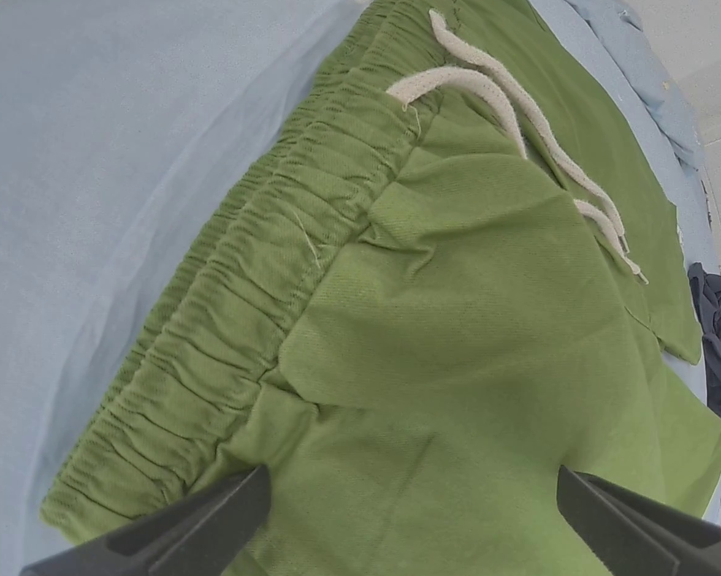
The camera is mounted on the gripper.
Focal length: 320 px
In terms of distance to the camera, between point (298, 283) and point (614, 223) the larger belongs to point (614, 223).
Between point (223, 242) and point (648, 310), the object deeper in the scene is point (648, 310).
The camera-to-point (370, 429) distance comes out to 8.5 cm.
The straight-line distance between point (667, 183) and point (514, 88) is 54.0 cm.
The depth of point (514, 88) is 12.1 cm.
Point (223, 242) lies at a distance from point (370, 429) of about 6.6 cm.
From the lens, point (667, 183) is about 38.8 cm away.
